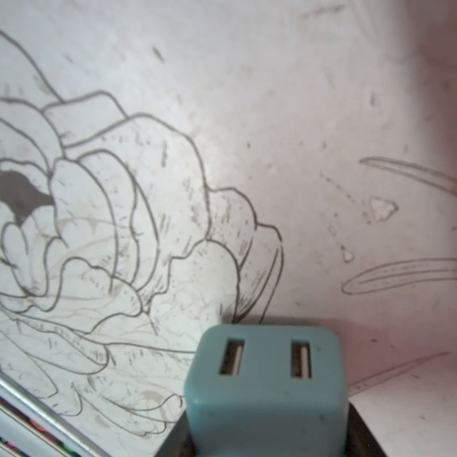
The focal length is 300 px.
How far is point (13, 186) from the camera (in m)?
0.078
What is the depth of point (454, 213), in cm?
7.0
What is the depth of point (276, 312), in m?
0.090
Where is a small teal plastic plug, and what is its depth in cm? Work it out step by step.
Position in the image: (265, 381)
Edges: (187, 414), (346, 419)
Size in the image = √((346 − 187)² + (419 − 414)²) = 159 px
Physical size ≈ 3.9 cm
Depth = focal length × physical size / size in the image = 300 × 3.9 / 159 = 7.4 cm
